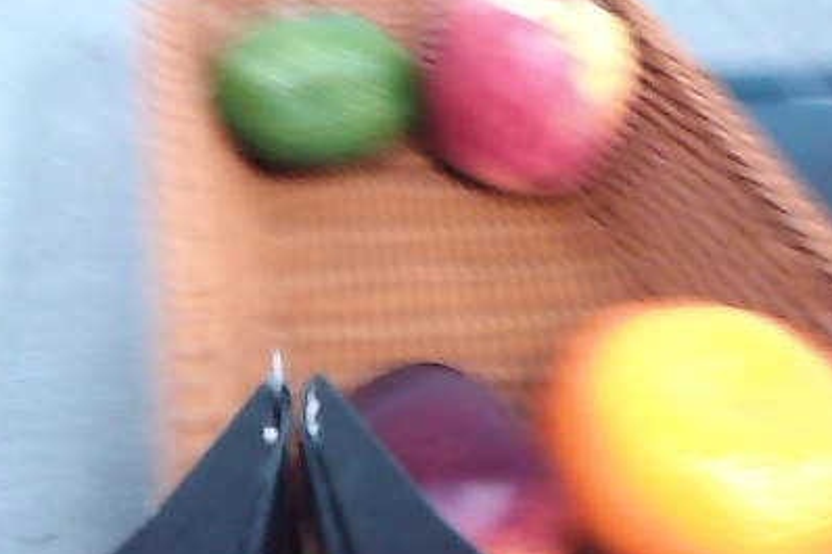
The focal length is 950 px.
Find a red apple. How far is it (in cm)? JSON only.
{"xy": [534, 67], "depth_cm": 32.2}
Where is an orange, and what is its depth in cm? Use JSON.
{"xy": [728, 454], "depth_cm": 21.0}
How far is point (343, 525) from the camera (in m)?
0.088
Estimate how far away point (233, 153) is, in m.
0.351
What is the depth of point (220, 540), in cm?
8.5
